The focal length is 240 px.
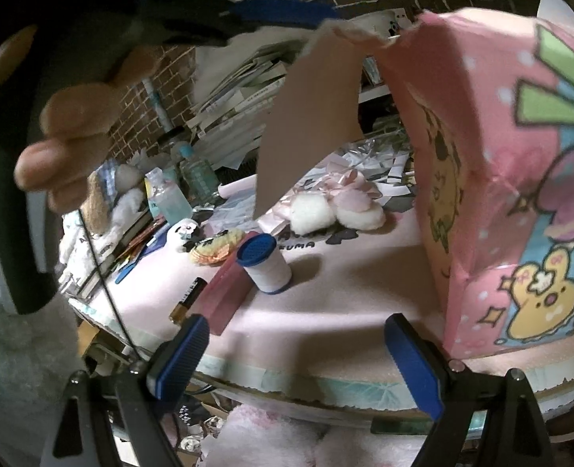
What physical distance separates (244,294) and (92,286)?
36.1 cm

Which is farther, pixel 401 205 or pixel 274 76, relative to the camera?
pixel 274 76

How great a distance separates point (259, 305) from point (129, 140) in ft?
3.740

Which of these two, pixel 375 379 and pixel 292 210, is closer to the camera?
pixel 375 379

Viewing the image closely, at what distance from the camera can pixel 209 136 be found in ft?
1.346

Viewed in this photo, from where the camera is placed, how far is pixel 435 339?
3.85 inches

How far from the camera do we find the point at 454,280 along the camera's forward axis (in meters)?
0.063

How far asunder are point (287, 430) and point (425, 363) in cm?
27.2

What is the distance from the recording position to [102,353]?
1.092 m

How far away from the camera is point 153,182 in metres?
0.343

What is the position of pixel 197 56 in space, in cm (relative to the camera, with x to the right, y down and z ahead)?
(-25.1, -49.2, 50.5)

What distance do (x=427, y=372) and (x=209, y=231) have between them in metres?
0.301

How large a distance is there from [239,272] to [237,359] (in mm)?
68

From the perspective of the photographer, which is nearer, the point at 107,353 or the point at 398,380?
the point at 398,380

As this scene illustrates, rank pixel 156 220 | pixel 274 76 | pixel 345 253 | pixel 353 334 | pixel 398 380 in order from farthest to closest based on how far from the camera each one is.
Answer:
pixel 156 220 > pixel 274 76 > pixel 345 253 > pixel 353 334 > pixel 398 380

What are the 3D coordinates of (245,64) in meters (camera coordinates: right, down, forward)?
(-0.076, -0.300, 0.349)

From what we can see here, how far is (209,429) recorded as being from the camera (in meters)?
0.645

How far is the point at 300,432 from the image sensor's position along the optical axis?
237 millimetres

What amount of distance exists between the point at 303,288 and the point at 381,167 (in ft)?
0.587

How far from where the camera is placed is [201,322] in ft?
0.333

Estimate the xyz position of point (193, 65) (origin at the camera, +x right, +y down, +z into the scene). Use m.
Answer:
(-0.259, -0.463, 0.510)

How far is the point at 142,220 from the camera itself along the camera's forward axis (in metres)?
0.441

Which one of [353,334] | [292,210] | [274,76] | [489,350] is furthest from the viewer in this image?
[274,76]
